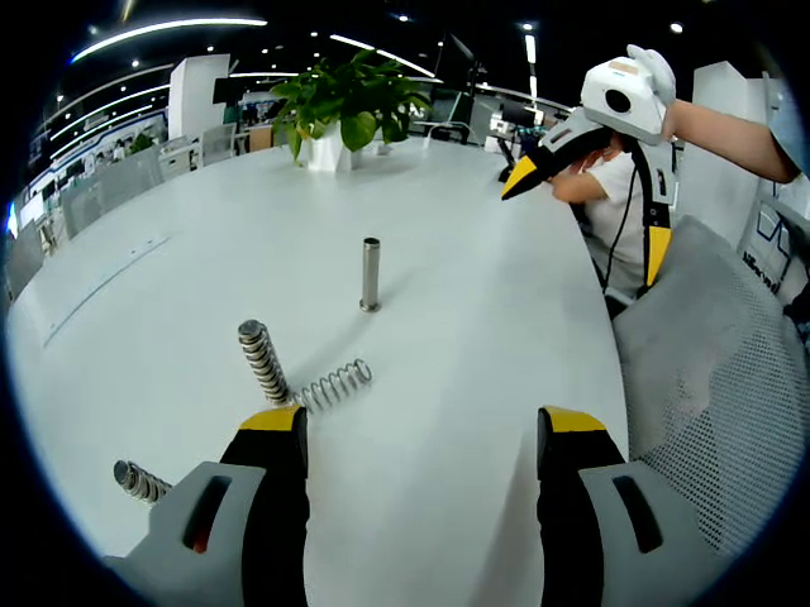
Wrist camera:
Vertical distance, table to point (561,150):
14 cm
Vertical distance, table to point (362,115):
14 cm
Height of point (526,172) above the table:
11 cm
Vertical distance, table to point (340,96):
18 cm
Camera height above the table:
14 cm
